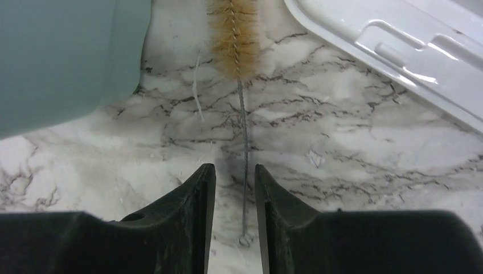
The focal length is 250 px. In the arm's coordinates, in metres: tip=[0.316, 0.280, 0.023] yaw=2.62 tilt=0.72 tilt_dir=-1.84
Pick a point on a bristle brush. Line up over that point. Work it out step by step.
Bristle brush: at (234, 34)
Going straight down, the gripper lands at: (237, 165)
Gap right in the image ~ 0.000 m
Gap up in the image ~ 0.078 m
Image right, in the arm's axes = (cos(yaw), sin(yaw)) = (cos(2.62), sin(2.62)) = (-0.867, 0.498)
Image up, in the arm's axes = (-sin(yaw), cos(yaw)) = (-0.498, -0.867)
Move = gap right * image right + gap up * image up = 0.000 * (-0.867, 0.498) + 0.078 * (-0.498, -0.867) = (-0.039, -0.068) m
Target = tip + move = (0.316, 0.280) + (-0.039, -0.068) = (0.277, 0.212) m
Length of the move = sqrt((-0.039)**2 + (-0.068)**2) = 0.078 m
Already lined up (within 0.02 m)? 0.078 >= 0.02, so no
